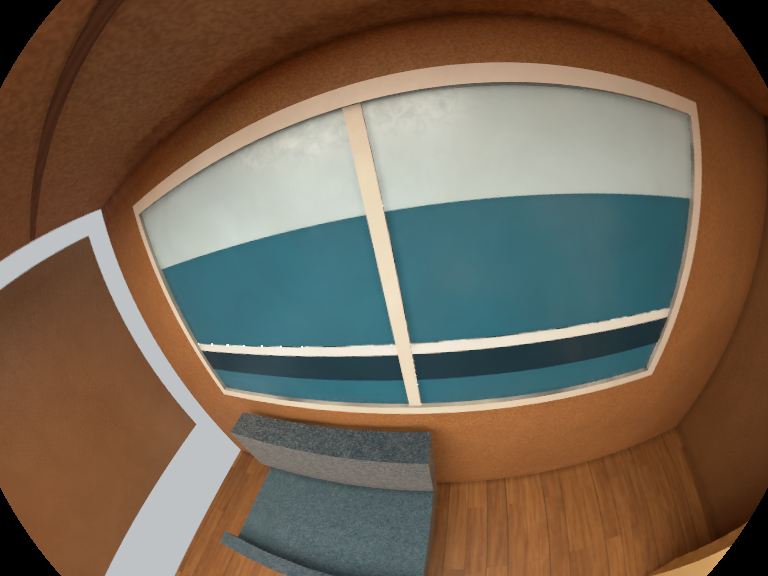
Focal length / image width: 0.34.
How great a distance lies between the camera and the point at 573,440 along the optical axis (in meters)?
1.046

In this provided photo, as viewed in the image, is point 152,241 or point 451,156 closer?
point 451,156

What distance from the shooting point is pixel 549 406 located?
0.933 m

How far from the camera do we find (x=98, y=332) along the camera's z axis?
1266 millimetres

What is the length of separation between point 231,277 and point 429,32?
0.961 metres

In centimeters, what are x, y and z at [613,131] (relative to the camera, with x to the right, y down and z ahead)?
(57.3, -39.1, 38.5)

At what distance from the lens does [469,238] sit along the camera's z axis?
0.603 metres

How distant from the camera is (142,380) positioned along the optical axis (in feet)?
5.413

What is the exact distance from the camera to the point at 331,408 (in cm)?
99.2

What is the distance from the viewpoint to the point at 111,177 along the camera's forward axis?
64.3cm

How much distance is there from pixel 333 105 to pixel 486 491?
6.889ft

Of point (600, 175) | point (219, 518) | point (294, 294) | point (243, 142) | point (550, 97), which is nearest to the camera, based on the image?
point (550, 97)

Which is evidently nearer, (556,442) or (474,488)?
(556,442)

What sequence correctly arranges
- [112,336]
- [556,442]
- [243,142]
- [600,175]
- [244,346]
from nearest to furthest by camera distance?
[600,175] → [243,142] → [244,346] → [556,442] → [112,336]

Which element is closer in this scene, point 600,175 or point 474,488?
point 600,175

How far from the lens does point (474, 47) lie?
0.433 m

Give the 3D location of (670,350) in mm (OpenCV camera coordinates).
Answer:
(1391, 304, 683)

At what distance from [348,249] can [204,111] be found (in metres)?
0.735

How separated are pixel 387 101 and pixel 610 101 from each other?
572 mm

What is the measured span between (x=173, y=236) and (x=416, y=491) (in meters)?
1.602

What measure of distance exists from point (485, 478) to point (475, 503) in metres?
0.192

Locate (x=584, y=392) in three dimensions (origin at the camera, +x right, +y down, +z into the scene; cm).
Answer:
(77.6, 40.4, 74.3)

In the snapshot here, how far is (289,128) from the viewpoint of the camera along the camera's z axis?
54.1 centimetres
